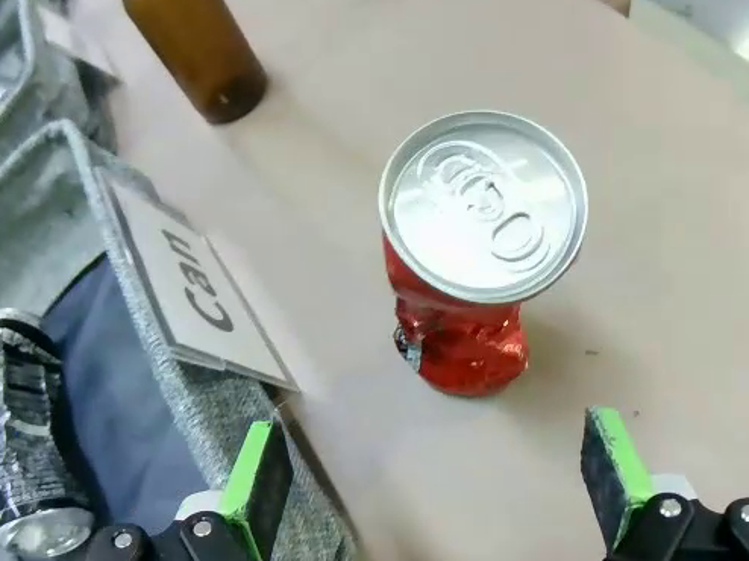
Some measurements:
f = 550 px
<question>Does the left side of the frame lie nearer to the brown bottle near 173,2 than the right side does?</question>
<answer>Yes</answer>
<question>Which side of the brown bottle near 173,2 would you tap to send it toward the middle of the picture, right or left?</question>
<answer>Left</answer>
